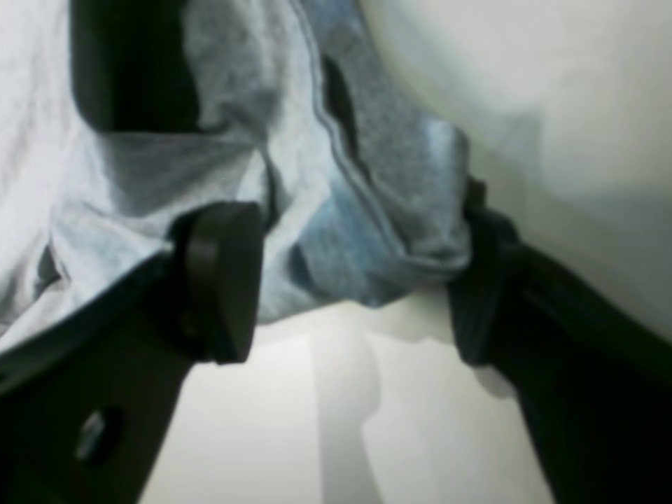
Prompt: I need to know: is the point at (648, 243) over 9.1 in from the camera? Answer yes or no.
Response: No.

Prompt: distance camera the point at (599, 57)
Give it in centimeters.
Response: Around 9.6 cm.

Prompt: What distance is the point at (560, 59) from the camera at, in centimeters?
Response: Around 10.1 cm.

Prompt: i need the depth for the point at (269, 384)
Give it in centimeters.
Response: Around 17.0 cm.

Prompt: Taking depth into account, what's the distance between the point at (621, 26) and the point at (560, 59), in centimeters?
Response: Around 1.5 cm.

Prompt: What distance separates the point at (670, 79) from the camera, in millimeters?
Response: Around 88 mm.

